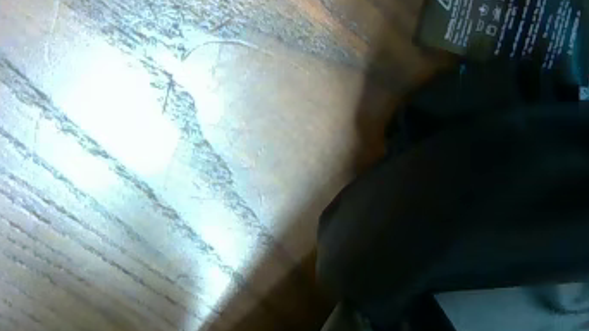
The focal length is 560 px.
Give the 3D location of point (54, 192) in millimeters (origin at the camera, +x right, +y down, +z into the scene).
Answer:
(-72, 7, 185)

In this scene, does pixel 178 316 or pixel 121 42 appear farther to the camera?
pixel 178 316

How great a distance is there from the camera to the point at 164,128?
0.581 ft

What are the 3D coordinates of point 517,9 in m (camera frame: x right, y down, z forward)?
(0.066, -0.046, 0.155)

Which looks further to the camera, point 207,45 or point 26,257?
point 26,257

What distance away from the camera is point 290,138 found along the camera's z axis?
17.7cm

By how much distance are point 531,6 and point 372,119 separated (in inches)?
2.34

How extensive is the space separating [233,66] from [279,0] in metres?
0.024

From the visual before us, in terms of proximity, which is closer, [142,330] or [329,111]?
[329,111]

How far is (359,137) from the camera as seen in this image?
17.7 centimetres

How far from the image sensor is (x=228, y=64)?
170 mm

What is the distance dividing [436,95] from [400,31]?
0.073 ft

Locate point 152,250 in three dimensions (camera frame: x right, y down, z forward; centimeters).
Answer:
(-4.4, 2.7, 19.2)

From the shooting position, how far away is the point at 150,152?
0.590 feet

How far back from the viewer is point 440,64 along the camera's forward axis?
168 mm

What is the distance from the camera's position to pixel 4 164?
0.182 meters

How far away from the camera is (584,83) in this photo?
0.158 m

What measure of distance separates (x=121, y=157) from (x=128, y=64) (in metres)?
0.029

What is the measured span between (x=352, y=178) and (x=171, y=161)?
56 mm

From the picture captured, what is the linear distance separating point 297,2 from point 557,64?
0.080m

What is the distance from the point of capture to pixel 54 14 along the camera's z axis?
6.53 inches
